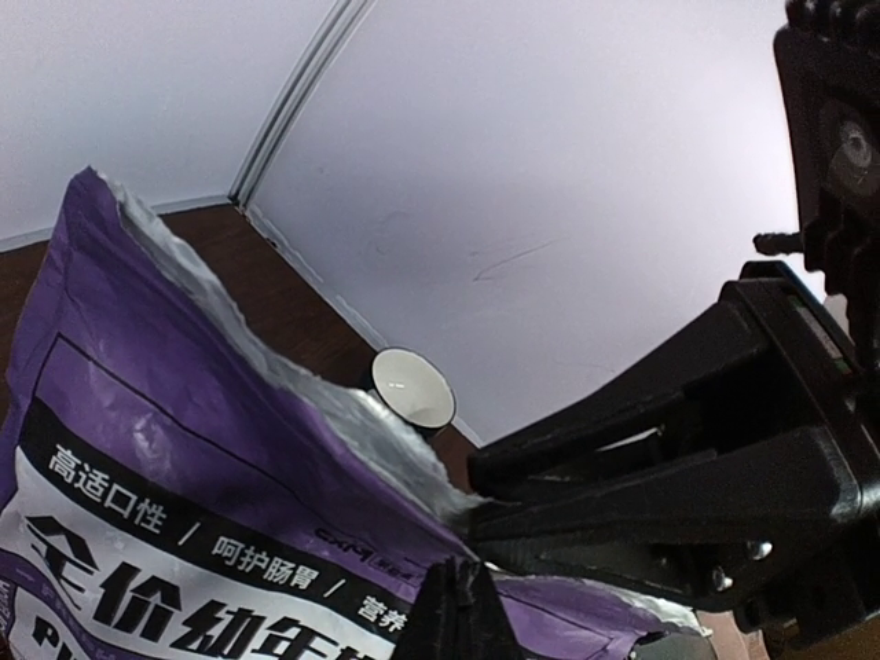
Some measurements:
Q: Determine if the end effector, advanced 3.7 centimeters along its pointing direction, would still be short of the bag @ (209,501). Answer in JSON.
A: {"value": false}
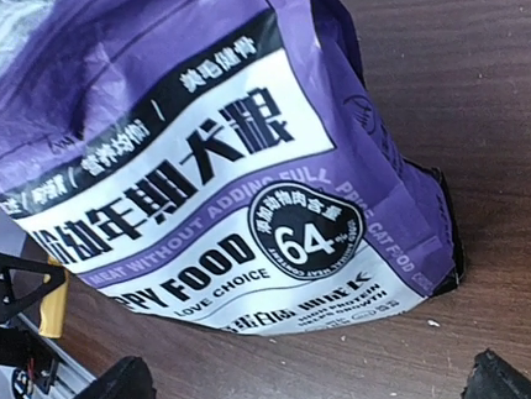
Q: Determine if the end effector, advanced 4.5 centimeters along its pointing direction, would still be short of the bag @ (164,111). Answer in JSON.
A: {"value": true}
